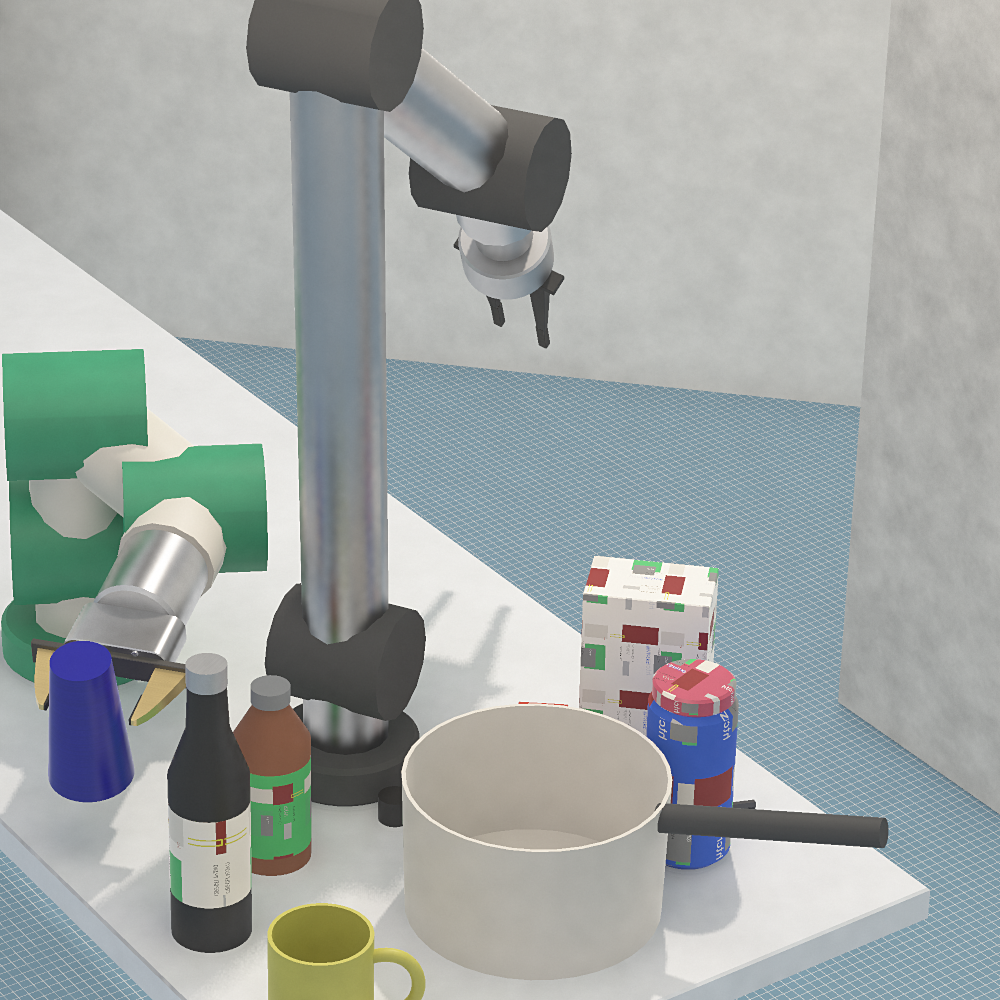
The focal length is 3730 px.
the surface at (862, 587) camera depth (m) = 4.3
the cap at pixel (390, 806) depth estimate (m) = 2.9
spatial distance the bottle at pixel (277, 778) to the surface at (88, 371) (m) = 0.4
